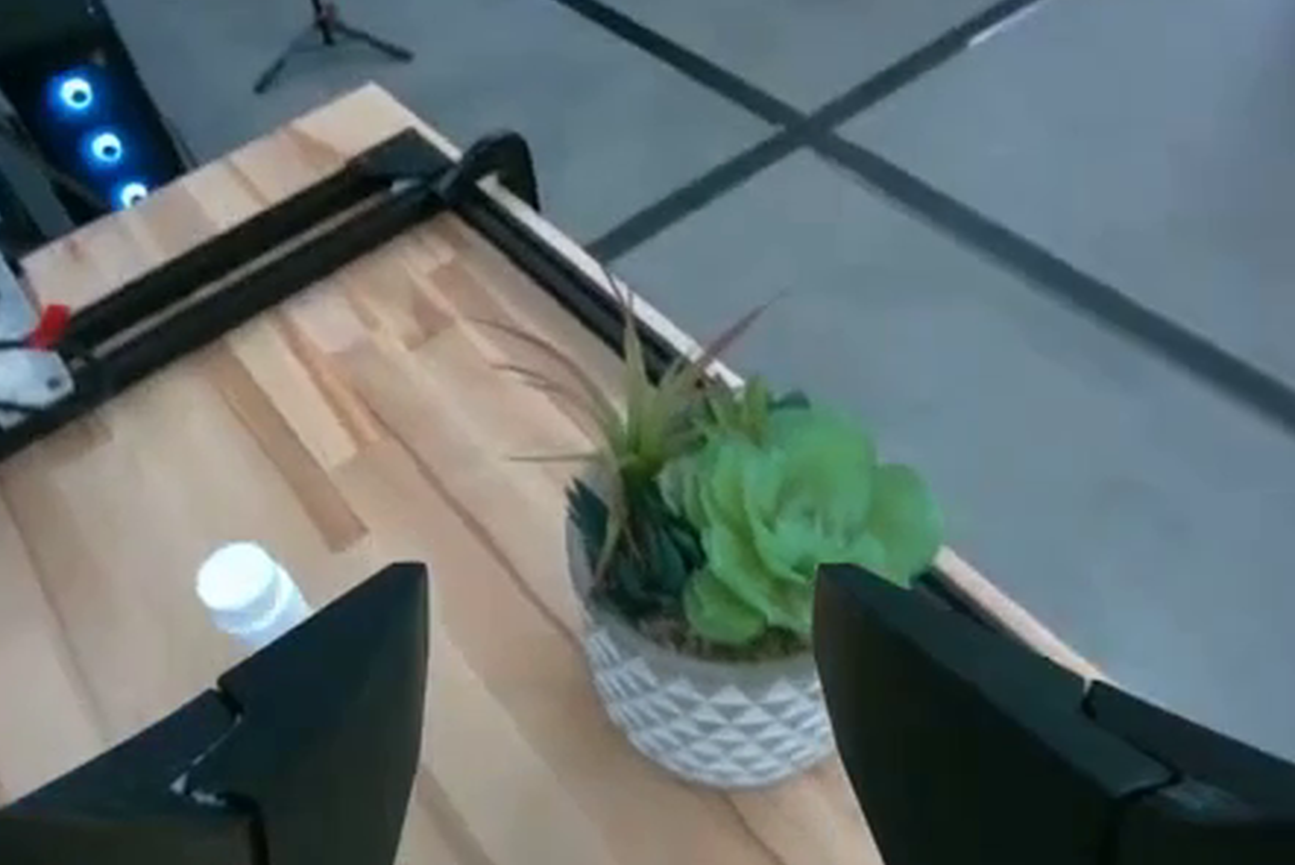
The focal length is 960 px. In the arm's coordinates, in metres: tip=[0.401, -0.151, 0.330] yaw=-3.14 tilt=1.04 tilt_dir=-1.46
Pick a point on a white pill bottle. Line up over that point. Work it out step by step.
White pill bottle: at (253, 602)
Going straight down, the gripper lands: below the image
Error right in the image ~ -0.197 m
Error up in the image ~ 0.168 m
Image right, in the arm's axes = (cos(yaw), sin(yaw)) = (cos(-3.14), sin(-3.14)) = (-1.000, -0.002)
Image up, in the arm's axes = (-sin(yaw), cos(yaw)) = (0.002, -1.000)
Move = error right * image right + error up * image up = -0.197 * (-1.000, -0.002) + 0.168 * (0.002, -1.000) = (0.197, -0.168) m
Goal = tip + move = (0.401, -0.151) + (0.197, -0.168) = (0.598, -0.319) m
Length of the move = sqrt(0.197**2 + (-0.168)**2) = 0.259 m
Lined up to begin with (within 0.02 m)? 0.259 >= 0.02, so no
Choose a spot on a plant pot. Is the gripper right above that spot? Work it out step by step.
Plant pot: at (722, 719)
Going straight down, the gripper lands: below the image
Error right in the image ~ 0.011 m
Error up in the image ~ 0.092 m
Image right, in the arm's axes = (cos(yaw), sin(yaw)) = (cos(-3.14), sin(-3.14)) = (-1.000, -0.002)
Image up, in the arm's axes = (-sin(yaw), cos(yaw)) = (0.002, -1.000)
Move = error right * image right + error up * image up = 0.011 * (-1.000, -0.002) + 0.092 * (0.002, -1.000) = (-0.011, -0.092) m
Goal = tip + move = (0.401, -0.151) + (-0.011, -0.092) = (0.390, -0.243) m
Length of the move = sqrt((-0.011)**2 + (-0.092)**2) = 0.093 m
Lined up (within 0.02 m)? 0.093 >= 0.02, so no
